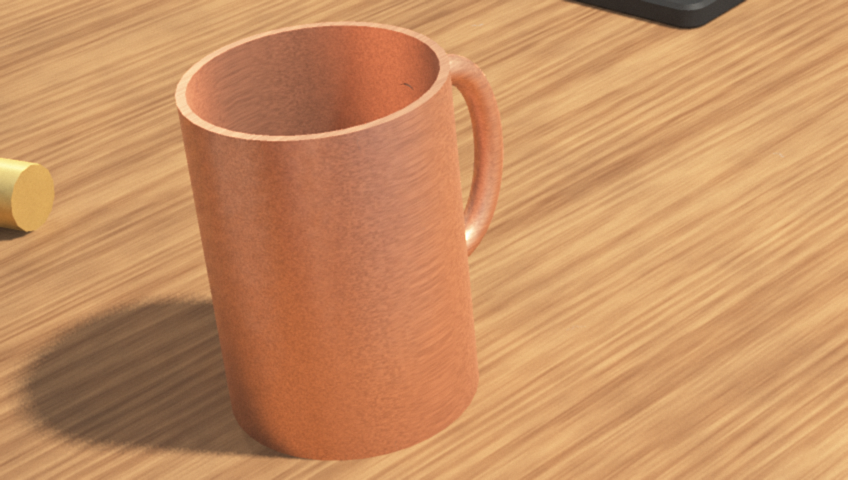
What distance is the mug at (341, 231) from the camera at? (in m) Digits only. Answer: 0.504
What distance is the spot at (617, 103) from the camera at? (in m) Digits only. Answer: 0.742
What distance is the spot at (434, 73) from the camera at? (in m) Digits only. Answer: 0.538
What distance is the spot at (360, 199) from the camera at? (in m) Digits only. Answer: 0.501
